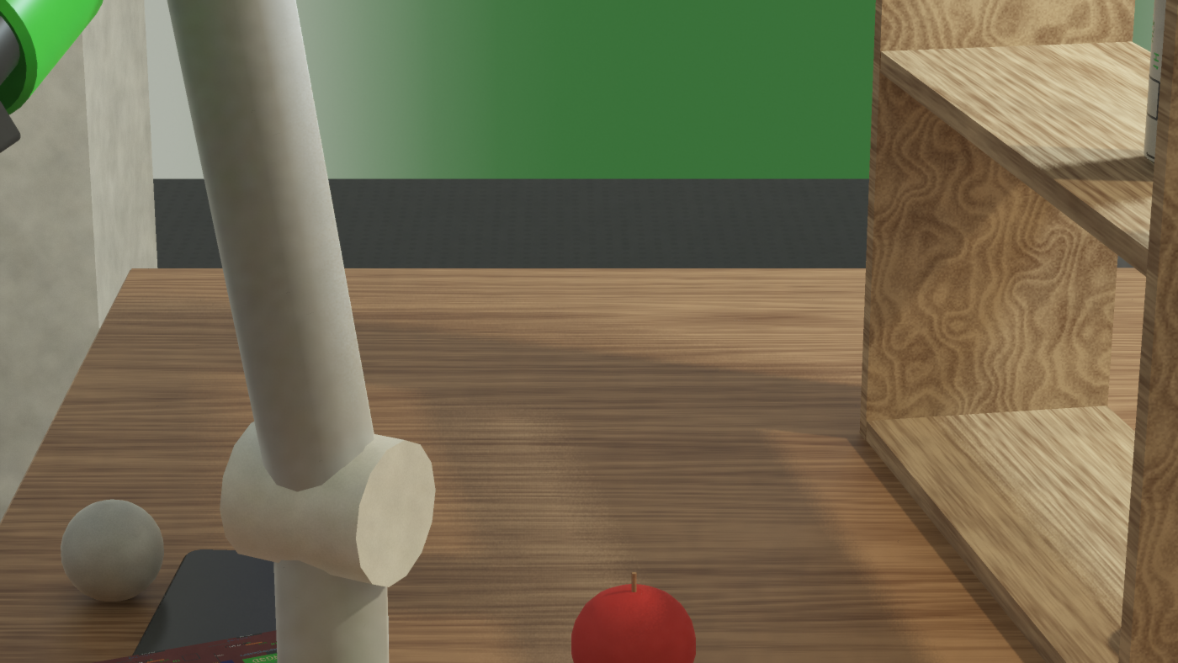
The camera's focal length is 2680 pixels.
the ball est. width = 0.06 meters
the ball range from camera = 1.46 meters
